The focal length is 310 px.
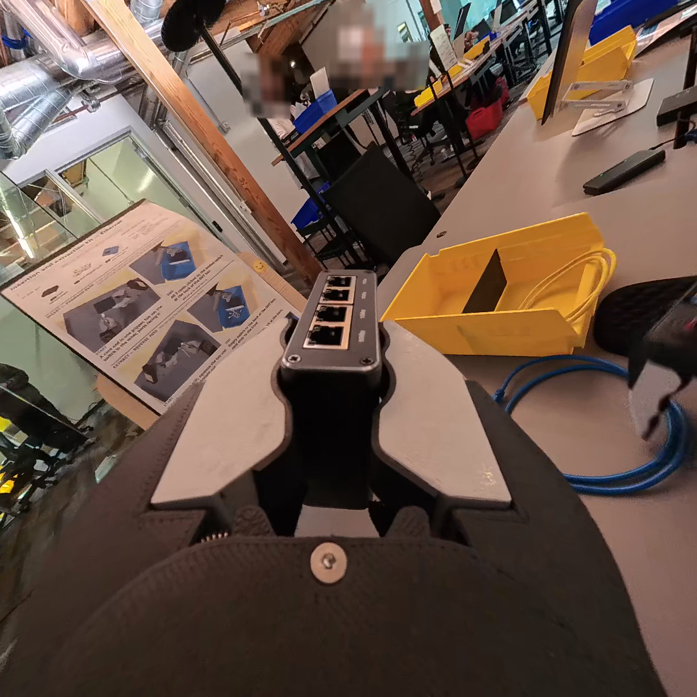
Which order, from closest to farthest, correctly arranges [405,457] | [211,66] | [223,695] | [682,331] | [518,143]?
1. [223,695]
2. [405,457]
3. [682,331]
4. [518,143]
5. [211,66]

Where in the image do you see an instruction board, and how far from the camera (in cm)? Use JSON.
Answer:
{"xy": [135, 314], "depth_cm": 47.8}

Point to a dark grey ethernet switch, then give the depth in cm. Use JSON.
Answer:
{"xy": [333, 326], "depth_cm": 10.3}

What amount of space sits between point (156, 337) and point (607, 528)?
0.60 m

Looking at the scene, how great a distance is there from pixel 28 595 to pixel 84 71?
13.052ft

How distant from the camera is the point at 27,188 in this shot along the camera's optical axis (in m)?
3.06

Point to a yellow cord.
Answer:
[564, 282]

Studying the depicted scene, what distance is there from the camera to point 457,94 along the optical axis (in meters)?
3.77

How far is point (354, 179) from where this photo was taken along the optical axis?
1163 mm

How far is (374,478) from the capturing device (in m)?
0.08

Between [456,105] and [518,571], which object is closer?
[518,571]

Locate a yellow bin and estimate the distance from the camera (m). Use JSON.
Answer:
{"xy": [487, 326], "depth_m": 0.457}

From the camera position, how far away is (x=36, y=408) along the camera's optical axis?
3.79 metres

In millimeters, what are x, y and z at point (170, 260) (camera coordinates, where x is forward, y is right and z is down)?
(523, -305, -151)

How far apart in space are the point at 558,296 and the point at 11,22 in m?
4.03

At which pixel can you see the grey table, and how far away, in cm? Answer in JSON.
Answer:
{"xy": [628, 551], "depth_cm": 28.0}

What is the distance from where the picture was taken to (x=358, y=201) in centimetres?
114.5

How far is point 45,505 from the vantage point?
359.7 centimetres

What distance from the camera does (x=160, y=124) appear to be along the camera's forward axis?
3868mm

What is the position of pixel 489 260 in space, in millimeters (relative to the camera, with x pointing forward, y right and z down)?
(564, 249, -157)

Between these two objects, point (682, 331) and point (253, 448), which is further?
point (682, 331)

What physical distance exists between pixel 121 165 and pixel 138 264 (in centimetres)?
468.7
